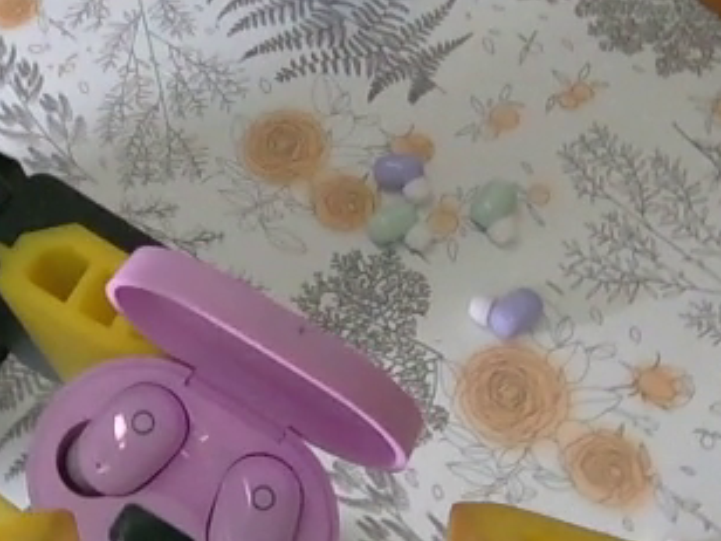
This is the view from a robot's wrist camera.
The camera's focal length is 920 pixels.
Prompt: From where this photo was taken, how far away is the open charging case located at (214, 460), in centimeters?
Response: 16.6 centimeters

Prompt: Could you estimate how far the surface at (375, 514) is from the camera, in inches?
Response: 13.4 inches

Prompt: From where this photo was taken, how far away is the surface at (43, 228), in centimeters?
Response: 17.8 centimeters

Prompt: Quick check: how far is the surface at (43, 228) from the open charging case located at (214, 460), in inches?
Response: 2.3 inches

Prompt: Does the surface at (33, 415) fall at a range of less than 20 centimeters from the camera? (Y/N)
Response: N

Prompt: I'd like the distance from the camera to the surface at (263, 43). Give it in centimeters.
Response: 44.1 centimeters

